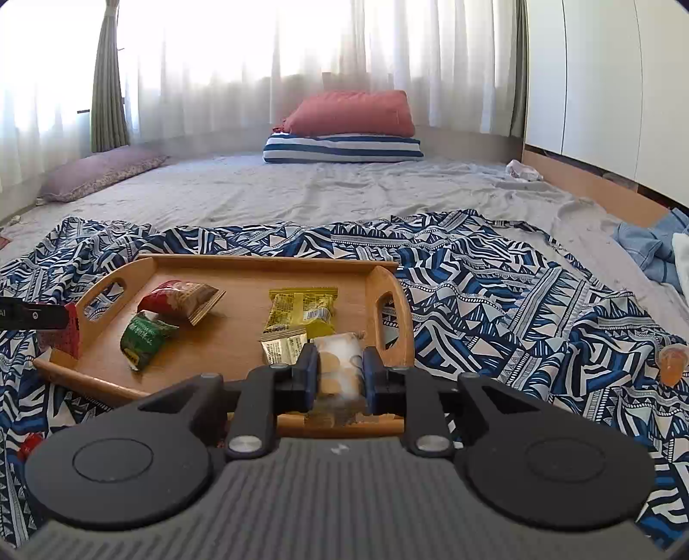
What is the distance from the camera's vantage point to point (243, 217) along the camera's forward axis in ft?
2.081

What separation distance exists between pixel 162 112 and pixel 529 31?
6.437 ft

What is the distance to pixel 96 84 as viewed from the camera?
43.94 inches

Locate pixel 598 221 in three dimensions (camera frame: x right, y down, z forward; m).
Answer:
(0.704, -0.145, 0.659)

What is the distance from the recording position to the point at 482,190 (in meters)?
0.855

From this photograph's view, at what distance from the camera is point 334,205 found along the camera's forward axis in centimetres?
70.3

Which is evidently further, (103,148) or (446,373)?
(103,148)

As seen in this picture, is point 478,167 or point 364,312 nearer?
point 364,312

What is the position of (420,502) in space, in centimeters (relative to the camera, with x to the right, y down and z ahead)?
(1.3, 3.6, 4.1)

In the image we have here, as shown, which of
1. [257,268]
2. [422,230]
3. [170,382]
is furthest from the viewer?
[422,230]

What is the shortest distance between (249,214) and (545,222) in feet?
2.137

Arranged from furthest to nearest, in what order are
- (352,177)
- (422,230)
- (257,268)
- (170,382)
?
(352,177) > (422,230) > (257,268) > (170,382)

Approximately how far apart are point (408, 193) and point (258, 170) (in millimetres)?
581

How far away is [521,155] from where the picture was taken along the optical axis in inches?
58.46

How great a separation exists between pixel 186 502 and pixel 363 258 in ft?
1.454

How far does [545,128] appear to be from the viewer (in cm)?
108.2

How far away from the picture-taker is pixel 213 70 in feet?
4.412

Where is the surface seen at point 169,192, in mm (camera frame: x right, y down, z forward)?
(-534, -256, 879)

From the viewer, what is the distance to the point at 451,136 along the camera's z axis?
1483 mm

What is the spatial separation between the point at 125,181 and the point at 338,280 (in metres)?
1.311

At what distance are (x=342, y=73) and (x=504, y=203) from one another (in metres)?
1.124

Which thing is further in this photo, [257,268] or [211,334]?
[257,268]

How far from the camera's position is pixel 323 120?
1204mm
